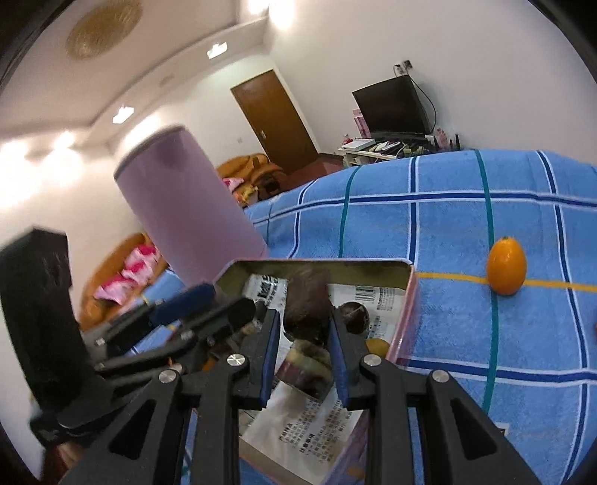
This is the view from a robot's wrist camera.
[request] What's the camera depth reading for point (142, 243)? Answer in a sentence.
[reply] Its depth is about 2785 millimetres.
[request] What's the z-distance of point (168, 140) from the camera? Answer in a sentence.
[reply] I'd say 197 millimetres.
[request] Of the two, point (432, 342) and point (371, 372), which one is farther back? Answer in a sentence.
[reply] It would be point (432, 342).
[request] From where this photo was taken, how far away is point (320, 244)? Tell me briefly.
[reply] 273 millimetres or so.
